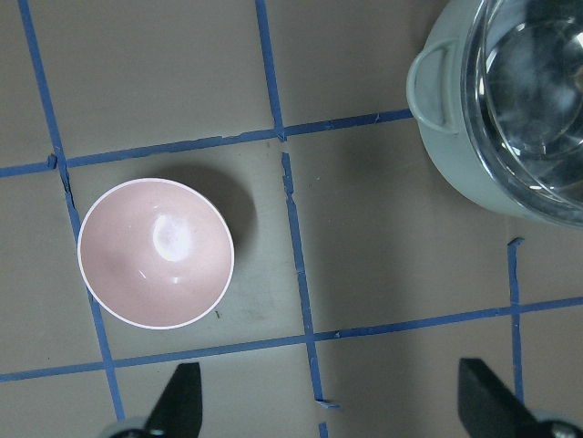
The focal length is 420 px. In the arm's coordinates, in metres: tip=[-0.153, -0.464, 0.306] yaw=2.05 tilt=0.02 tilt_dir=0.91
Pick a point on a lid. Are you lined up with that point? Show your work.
Lid: pixel (531, 86)
Where the gripper would land: (304, 234)
Gap right in the picture ≈ 0.214 m
Gap up in the picture ≈ 0.147 m
Picture right, in the arm's axes = (cos(yaw), sin(yaw)) = (cos(2.05), sin(2.05)) = (-0.461, 0.887)
Picture up, in the arm's axes = (-sin(yaw), cos(yaw)) = (-0.887, -0.461)
Move = gap right × picture right + gap up × picture up = 0.214 × (-0.461, 0.887) + 0.147 × (-0.887, -0.461) = (-0.229, 0.122) m
Target = tip + move = (-0.153, -0.464) + (-0.229, 0.122) = (-0.382, -0.342) m
Distance to move = √((-0.229)² + 0.122²) = 0.259 m
Lined up (within 0.02 m)? 0.259 ≥ 0.02, so no
